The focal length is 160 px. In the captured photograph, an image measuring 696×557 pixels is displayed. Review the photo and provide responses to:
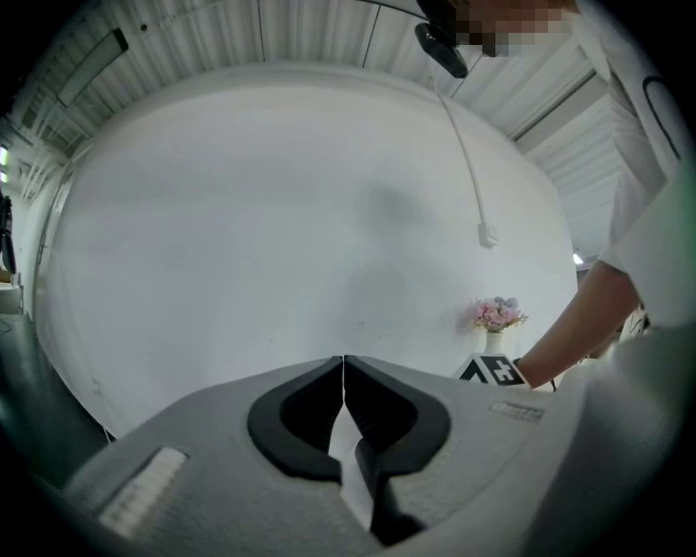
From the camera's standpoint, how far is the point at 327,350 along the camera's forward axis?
1.443ft

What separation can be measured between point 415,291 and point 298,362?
0.409 m

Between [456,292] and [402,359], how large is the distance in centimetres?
30.1

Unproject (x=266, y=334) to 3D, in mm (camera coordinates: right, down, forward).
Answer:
(-224, 157, 419)

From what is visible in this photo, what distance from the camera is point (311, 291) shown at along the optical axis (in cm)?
45.0

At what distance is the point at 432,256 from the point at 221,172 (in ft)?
2.612

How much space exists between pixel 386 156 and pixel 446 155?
34.5cm

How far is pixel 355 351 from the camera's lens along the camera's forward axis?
452mm

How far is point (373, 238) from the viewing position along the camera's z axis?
49.5cm

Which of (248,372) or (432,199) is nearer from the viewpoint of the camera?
(248,372)

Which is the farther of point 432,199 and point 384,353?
point 432,199

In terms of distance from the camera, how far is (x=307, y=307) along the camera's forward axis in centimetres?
44.4

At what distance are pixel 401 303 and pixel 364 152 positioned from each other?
556mm

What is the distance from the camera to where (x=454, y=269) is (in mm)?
537

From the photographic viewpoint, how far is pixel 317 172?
0.489 meters

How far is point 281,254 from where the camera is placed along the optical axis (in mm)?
447

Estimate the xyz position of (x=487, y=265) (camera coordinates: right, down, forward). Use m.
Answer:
(0.580, -0.050, 0.571)

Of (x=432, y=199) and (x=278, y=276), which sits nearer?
(x=278, y=276)

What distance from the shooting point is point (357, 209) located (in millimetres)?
497

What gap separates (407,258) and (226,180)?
0.667 m

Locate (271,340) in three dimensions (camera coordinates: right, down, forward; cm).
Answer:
(-21.2, 17.2, 41.9)
